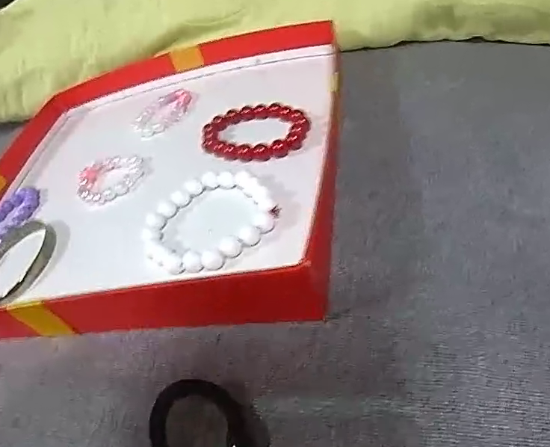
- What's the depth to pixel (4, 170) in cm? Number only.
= 33.5
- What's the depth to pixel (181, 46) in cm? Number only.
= 39.3
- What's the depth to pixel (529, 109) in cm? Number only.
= 25.7
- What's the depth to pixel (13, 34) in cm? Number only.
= 45.4
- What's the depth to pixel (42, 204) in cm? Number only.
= 30.0
